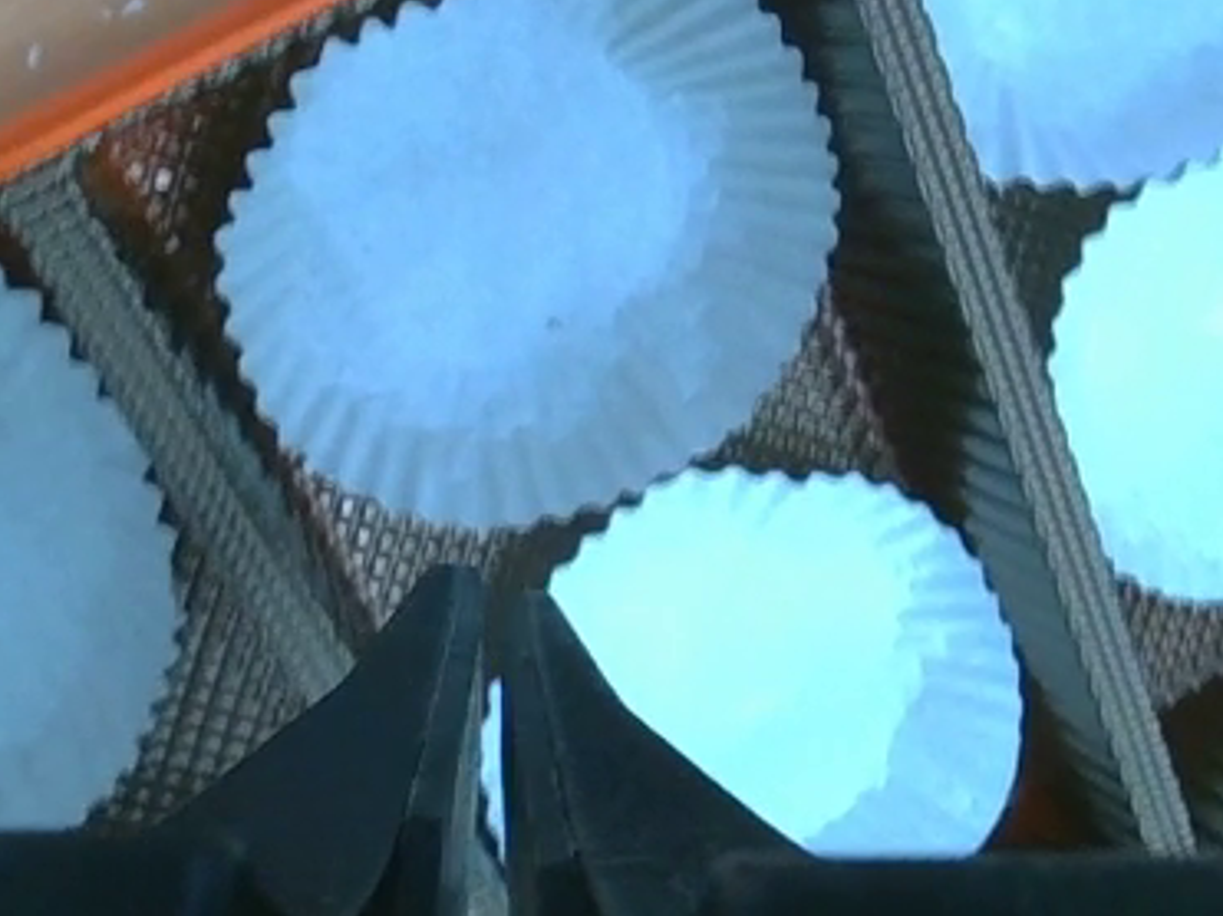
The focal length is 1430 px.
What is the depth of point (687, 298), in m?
0.211
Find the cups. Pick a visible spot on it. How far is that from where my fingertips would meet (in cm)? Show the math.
Where the fingertips would meet: at (483, 613), depth ≈ 14.9 cm
Cups: at (535, 209), depth ≈ 21.0 cm
Ahead = object depth - fingertip depth = 21.0 - 14.9 = 6.1 cm
Right of the fingertips ≈ 0.7 cm
Down from the fingertips ≈ -5.2 cm
Straight-line distance = √(ahead² + right² + down²) = √(6.1² + 0.7² + (-5.2)²) = 8.0 cm
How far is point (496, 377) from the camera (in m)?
0.218
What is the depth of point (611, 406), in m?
0.217
